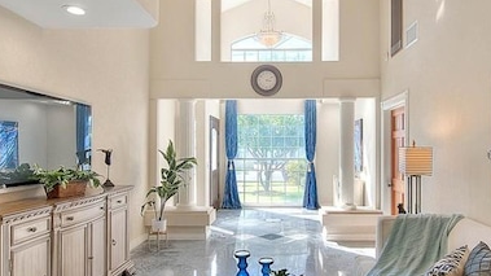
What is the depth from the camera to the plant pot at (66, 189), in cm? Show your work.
Edge pixels: (45, 192), (87, 185)
Real size across the view ≈ 37.1 cm
Size in the image = √((87 − 45)² + (192 − 185)²) = 43 px
Focal length ≈ 410 px
Depth = focal length × real size / size in the image = 410 × 37.1 / 43 = 353.7 cm
